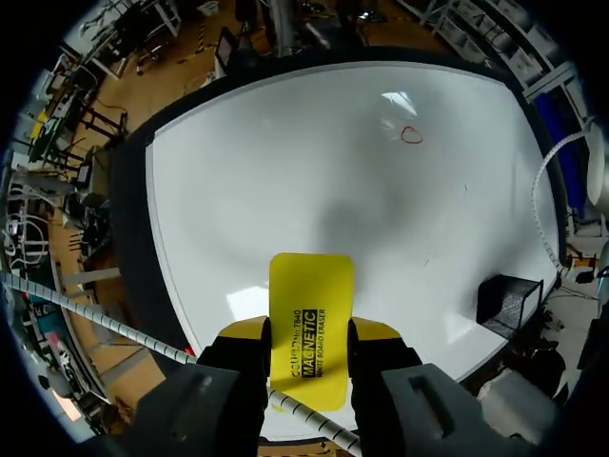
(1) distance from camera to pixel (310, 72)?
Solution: 22.9 cm
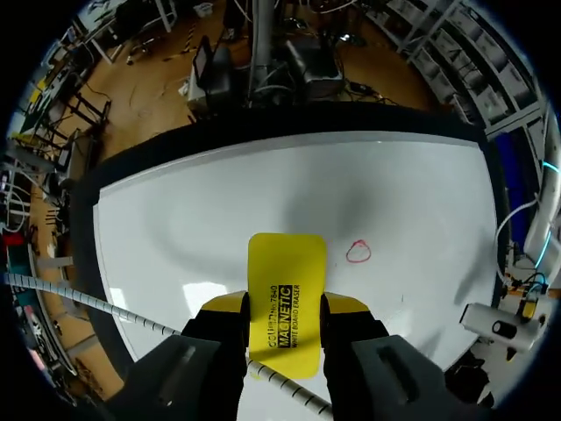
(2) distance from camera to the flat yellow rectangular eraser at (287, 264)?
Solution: 9.9 cm
